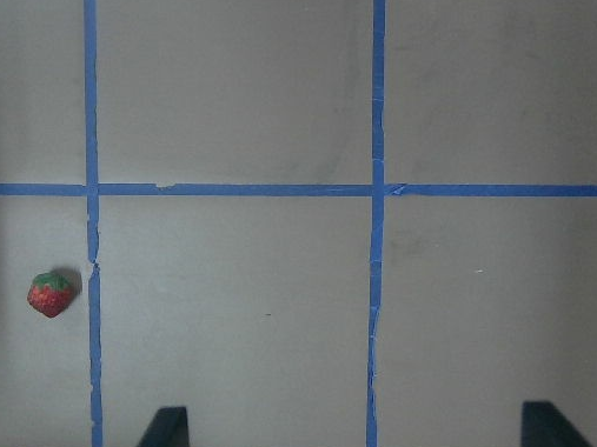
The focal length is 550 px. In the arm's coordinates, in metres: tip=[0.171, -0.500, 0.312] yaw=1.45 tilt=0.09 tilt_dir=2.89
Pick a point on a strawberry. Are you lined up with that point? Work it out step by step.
Strawberry: pixel (51, 294)
Spot straight below the gripper: (324, 283)
Offset right in the picture ≈ -0.223 m
Offset up in the picture ≈ 0.000 m
Picture right, in the arm's axes = (cos(yaw), sin(yaw)) = (cos(1.45), sin(1.45)) = (0.121, 0.993)
Picture up, in the arm's axes = (-sin(yaw), cos(yaw)) = (-0.993, 0.121)
Move = offset right × picture right + offset up × picture up = -0.223 × (0.121, 0.993) + 0.000 × (-0.993, 0.121) = (-0.027, -0.221) m
Target = tip + move = (0.171, -0.500) + (-0.027, -0.221) = (0.144, -0.721) m
Length of the move = √((-0.027)² + (-0.221)²) = 0.223 m
Lined up (within 0.02 m)? 0.223 ≥ 0.02, so no
